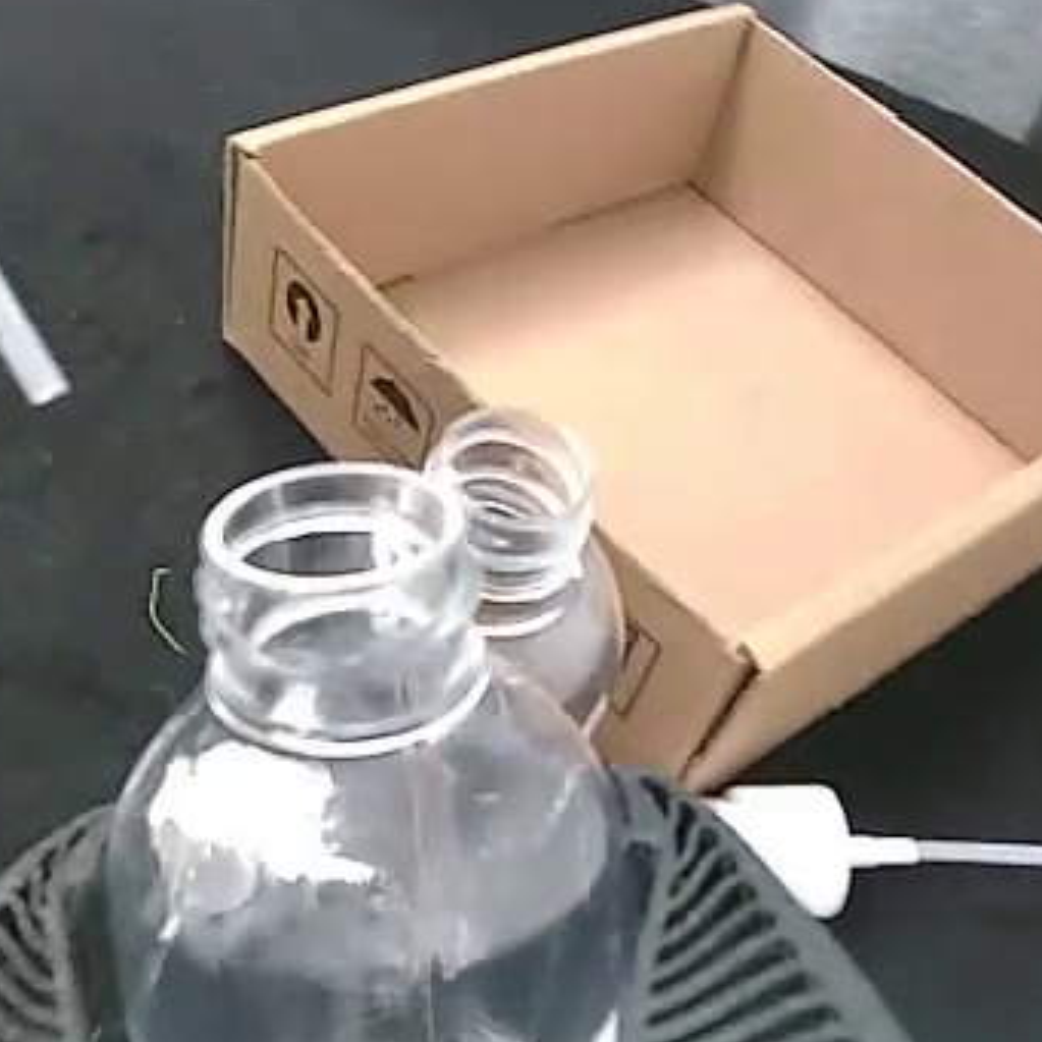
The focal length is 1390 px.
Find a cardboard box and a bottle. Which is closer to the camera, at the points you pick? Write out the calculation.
Cardboard box: at (860, 395), depth ≈ 33.3 cm
Bottle: at (371, 899), depth ≈ 10.1 cm
Compare the depths: 10.1 < 33.3
Answer: bottle
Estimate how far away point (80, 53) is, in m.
0.364
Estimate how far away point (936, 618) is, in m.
0.275
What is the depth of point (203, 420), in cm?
29.9
